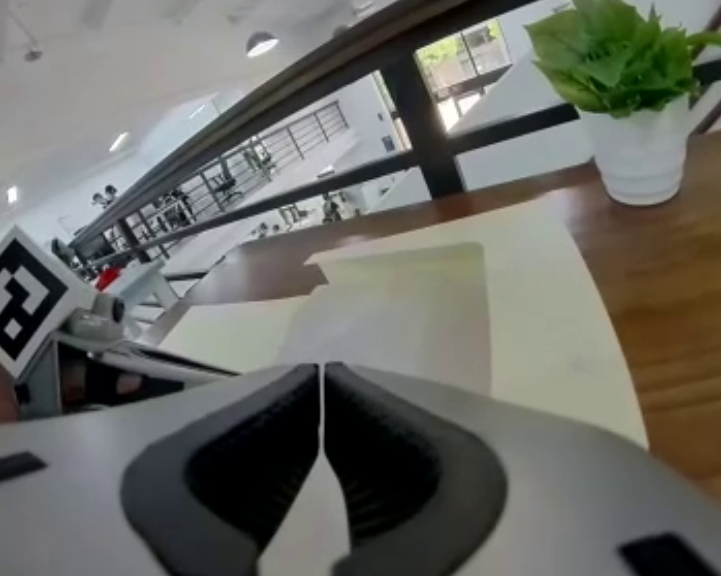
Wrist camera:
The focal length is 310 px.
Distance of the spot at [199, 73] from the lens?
144.4 in
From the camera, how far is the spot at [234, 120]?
21.2 in
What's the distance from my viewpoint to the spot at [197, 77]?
144.5 in
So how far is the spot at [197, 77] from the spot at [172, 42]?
26.5 in
